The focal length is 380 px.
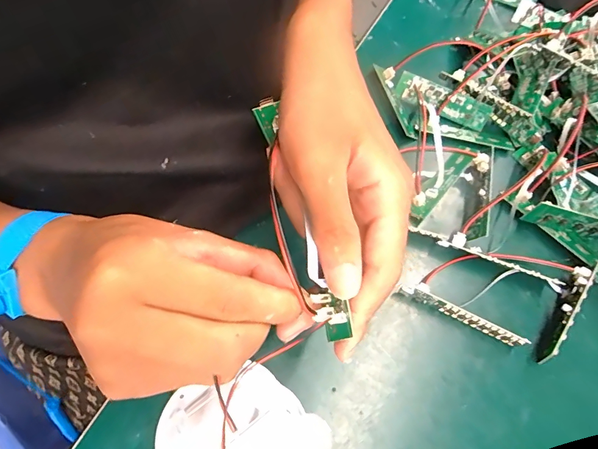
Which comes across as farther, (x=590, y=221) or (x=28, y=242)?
(x=590, y=221)

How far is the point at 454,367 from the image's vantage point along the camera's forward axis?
250 millimetres

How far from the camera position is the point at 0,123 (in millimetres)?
205

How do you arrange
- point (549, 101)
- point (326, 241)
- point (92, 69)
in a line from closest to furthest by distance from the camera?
point (326, 241), point (92, 69), point (549, 101)

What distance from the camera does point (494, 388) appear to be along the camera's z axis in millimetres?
248

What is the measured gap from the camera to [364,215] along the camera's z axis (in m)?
0.184

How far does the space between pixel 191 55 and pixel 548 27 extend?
0.937 feet

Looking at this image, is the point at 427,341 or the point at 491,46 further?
the point at 491,46

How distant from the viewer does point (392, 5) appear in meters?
0.412

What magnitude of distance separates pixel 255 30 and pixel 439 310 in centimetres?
21.4

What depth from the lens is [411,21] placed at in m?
0.393

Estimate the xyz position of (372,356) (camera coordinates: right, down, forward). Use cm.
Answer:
(4.7, 8.6, 25.0)

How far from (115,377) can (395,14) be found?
16.24 inches

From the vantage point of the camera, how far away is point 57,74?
20.3 centimetres

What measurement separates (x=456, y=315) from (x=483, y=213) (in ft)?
0.256

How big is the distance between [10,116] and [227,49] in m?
0.127

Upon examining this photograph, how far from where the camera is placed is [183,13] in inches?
8.01

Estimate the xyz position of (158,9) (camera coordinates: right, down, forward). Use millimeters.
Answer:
(-74, -112, 197)

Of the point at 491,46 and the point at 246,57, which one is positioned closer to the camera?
the point at 246,57

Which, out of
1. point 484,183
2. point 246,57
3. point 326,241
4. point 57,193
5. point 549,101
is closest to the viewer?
point 326,241

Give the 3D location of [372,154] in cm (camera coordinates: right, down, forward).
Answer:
(3.3, -3.2, 17.7)

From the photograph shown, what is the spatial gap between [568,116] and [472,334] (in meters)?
0.198

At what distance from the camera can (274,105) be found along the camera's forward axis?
0.206 m
